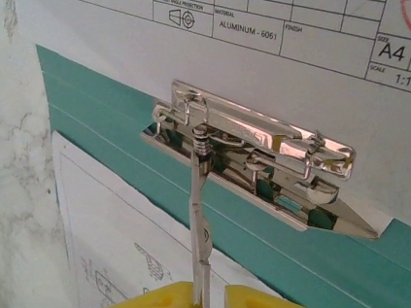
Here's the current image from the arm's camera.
1. Where along the depth axis is the chrome clip at (252, 156), counting from the camera? I need it in centimetres. No need to be exact. Return JSON.
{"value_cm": 13}
2. How much greater is the camera distance to the spot at pixel (57, 220) than to the spot at pixel (271, 227)? I need it in centimetres. No need to be exact. Return JSON.
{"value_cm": 17}
3. How much farther off is the spot at pixel (236, 263) than the spot at pixel (344, 114)? I need it in centimetres. No need to be exact. Return JSON.
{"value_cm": 5}
4. What distance separates the chrome clip at (252, 156) from the spot at pixel (271, 227)? I need it in centimetres. No need to be exact. Return JSON.
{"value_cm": 3}
5. What distance separates the spot at pixel (4, 224) from the camera? I need it in centimetres. No need to be exact. Return JSON.
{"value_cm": 44}
6. what is distance of the spot at pixel (372, 236) to the camera
I need it in centimetres. No need to be exact. Return JSON.
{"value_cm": 11}
7. distance from the spot at pixel (4, 224) to the spot at pixel (57, 220)? I need it in centimetres. No need to be exact. Return JSON.
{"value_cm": 18}
8. If I drew a straight line from the spot at pixel (279, 65) to the spot at pixel (236, 263), how long would it be? I need it in centimetres. No need to be exact. Return JSON.
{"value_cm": 9}
